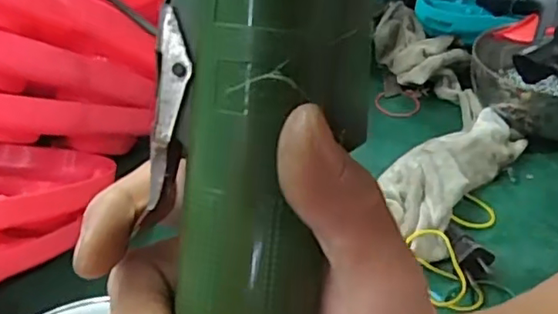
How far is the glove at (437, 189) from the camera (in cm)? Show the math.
Opposite edges: (501, 117), (400, 231)
Real span ≈ 12.3 cm
Apparent span = √((501 − 400)² + (231 − 117)²) = 152 px
Focal length ≈ 600 px
Distance from the camera = focal length × real span / apparent span = 600 × 12.3 / 152 = 48.6 cm
